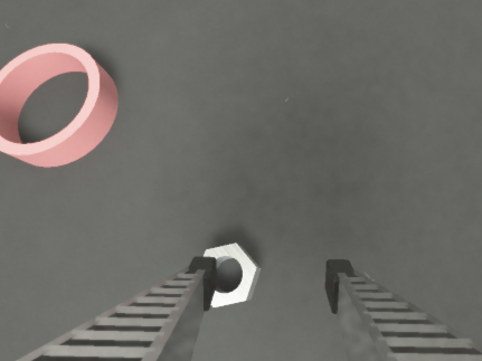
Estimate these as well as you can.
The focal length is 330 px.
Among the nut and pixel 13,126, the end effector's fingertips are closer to the nut.
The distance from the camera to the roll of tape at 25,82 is 0.265 m.
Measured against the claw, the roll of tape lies left.
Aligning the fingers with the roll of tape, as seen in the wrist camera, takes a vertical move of 0.086 m up.
